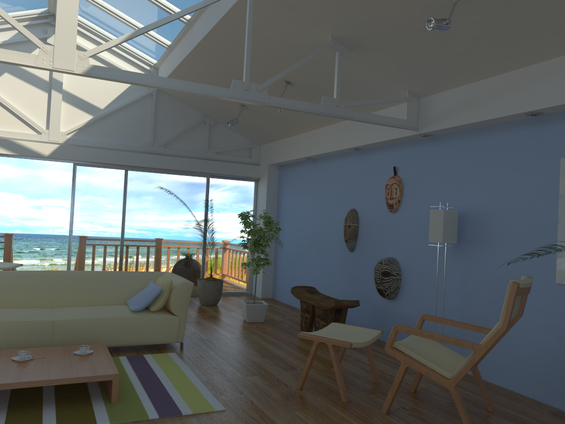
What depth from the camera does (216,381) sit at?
3.80 metres

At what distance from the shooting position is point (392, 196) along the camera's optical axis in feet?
17.6

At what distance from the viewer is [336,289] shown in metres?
6.36

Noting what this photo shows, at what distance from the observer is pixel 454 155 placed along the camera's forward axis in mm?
4641

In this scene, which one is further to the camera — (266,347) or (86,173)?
(86,173)

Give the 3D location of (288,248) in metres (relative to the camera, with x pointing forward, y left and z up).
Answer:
(7.67, -0.09, -0.58)

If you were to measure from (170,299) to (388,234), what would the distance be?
2.46 metres

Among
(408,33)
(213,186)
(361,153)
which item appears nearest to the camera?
(408,33)

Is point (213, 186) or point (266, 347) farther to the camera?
point (213, 186)

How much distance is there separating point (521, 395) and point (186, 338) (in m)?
3.14

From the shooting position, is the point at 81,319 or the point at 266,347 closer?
the point at 81,319

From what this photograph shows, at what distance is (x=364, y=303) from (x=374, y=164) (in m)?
1.64

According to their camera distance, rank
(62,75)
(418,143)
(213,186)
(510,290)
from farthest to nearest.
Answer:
(213,186) > (62,75) > (418,143) > (510,290)

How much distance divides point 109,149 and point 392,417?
5762 mm

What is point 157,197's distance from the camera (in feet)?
25.1

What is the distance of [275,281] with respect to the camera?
8.04 meters

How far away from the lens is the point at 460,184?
14.9 ft

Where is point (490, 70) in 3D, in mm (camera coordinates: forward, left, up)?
(3986, -1692, 1148)

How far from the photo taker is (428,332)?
320 cm

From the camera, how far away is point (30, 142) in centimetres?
681

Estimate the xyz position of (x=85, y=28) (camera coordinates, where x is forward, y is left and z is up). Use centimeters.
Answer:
(719, 290, 270)

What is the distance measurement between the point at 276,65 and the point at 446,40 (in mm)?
2046

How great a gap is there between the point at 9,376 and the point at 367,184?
415 centimetres
